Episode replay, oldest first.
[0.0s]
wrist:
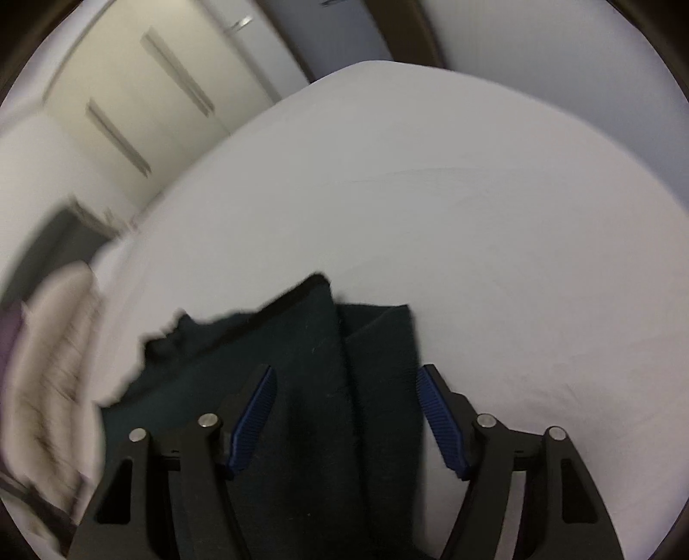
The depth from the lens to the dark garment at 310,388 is fifteen centimetres.
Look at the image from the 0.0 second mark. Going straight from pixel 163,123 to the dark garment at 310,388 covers two hundred forty-six centimetres.
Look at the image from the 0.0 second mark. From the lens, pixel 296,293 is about twenty centimetres away.
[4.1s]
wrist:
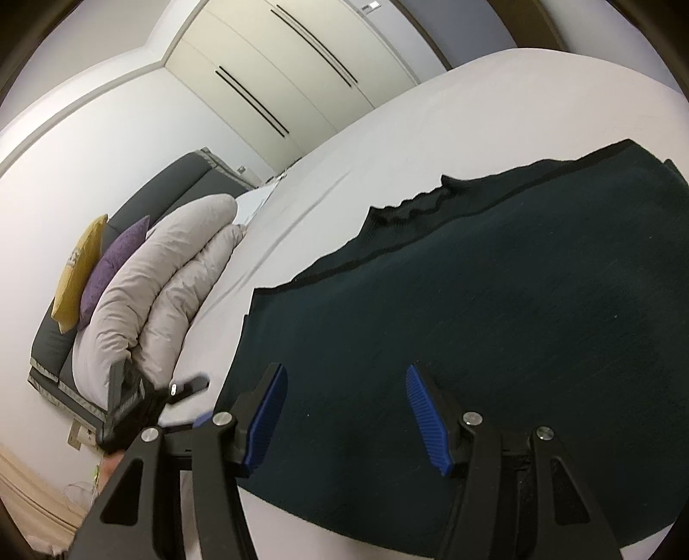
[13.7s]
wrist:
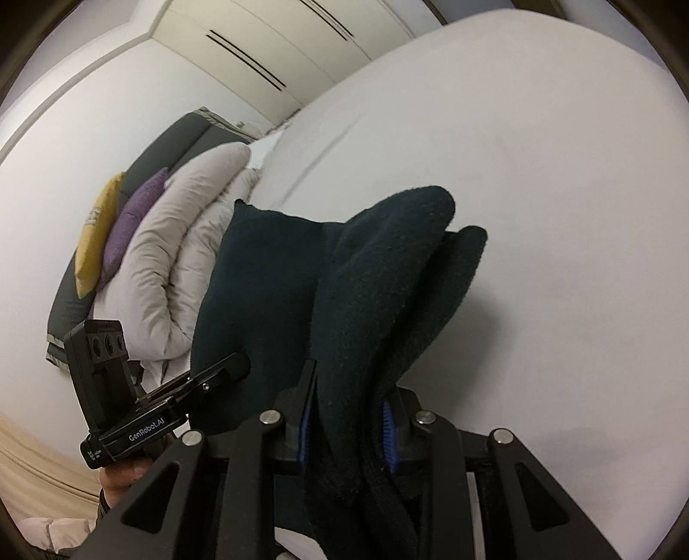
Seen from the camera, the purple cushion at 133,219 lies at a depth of sixty-five centimetres.
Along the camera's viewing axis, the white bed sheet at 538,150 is eighteen centimetres out.
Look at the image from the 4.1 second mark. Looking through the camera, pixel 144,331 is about sixty centimetres away.
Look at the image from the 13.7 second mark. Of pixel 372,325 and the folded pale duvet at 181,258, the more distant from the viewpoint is the folded pale duvet at 181,258.
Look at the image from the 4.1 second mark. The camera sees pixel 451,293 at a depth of seventeen centimetres.
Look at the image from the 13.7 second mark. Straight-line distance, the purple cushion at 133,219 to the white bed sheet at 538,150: one hundred two centimetres.
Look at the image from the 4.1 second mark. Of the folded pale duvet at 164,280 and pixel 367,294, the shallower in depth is pixel 367,294.
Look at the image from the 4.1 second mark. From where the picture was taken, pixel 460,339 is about fourteen centimetres away.
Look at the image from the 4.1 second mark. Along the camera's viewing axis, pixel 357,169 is fifty-three centimetres out.
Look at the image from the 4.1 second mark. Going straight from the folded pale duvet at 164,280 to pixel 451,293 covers eighty centimetres.
